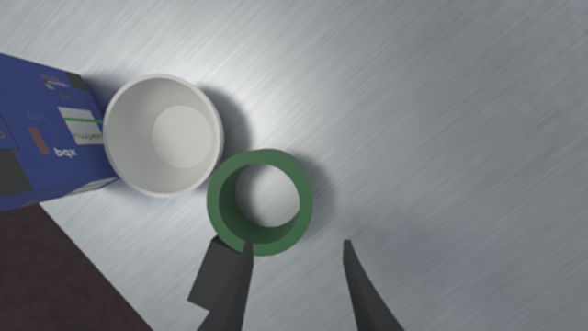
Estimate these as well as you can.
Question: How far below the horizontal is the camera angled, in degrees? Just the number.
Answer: 82

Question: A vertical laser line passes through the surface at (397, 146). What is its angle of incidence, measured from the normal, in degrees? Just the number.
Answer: 0

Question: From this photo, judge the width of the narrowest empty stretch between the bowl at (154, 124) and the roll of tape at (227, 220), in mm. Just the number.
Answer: 4

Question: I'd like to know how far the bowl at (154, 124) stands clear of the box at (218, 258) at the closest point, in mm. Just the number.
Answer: 58

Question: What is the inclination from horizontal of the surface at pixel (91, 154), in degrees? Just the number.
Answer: 90

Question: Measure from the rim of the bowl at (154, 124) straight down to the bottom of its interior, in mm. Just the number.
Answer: 38

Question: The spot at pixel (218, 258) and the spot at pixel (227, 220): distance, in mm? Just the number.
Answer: 55

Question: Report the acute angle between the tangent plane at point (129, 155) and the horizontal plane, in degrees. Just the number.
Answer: 66

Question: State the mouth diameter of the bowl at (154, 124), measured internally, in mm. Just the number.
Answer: 109

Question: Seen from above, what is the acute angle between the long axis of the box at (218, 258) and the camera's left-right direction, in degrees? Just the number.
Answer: 67

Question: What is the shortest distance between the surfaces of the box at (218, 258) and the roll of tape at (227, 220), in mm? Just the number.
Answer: 16

